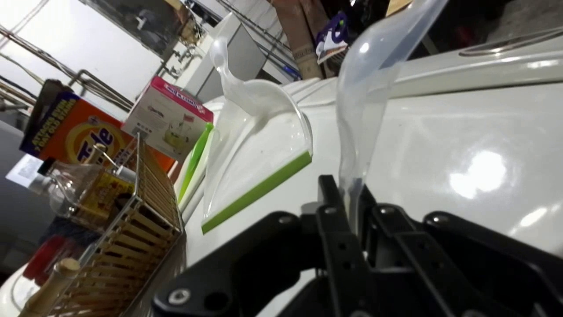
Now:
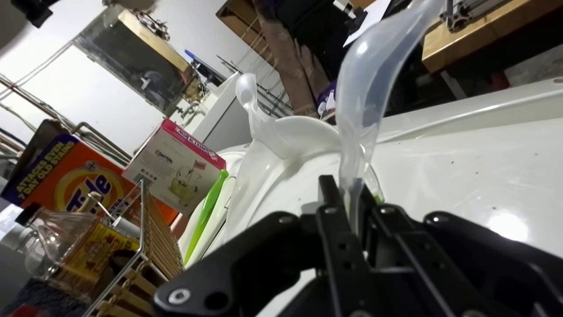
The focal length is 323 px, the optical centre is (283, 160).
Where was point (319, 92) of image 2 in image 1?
[317, 30]
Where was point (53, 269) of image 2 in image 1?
[73, 209]
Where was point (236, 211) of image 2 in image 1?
[216, 161]
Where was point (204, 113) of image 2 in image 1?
[201, 56]
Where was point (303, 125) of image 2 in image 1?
[266, 88]
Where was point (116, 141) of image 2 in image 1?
[116, 89]
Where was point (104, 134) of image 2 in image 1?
[104, 81]
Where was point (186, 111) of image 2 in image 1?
[183, 54]
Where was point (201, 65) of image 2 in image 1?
[195, 4]
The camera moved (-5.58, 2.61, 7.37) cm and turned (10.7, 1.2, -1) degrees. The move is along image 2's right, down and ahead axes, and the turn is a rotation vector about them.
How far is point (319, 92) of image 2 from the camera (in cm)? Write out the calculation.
Same point in image 1: (317, 30)
Lens distortion: small
With the camera's turn undone = (317, 30) rotated by (-10.7, -1.2, 1) degrees = (310, 97)
Disparity in x = 310 - 319 = -9 px, too small to triangulate
Depth: about 240.8 cm
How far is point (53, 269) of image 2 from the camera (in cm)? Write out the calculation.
Same point in image 1: (73, 209)
Lens distortion: small
With the camera's turn undone = (73, 209) rotated by (-10.7, -1.2, 1) degrees = (52, 270)
Disparity in x = 52 - 53 = -1 px, too small to triangulate
Depth: about 39.3 cm
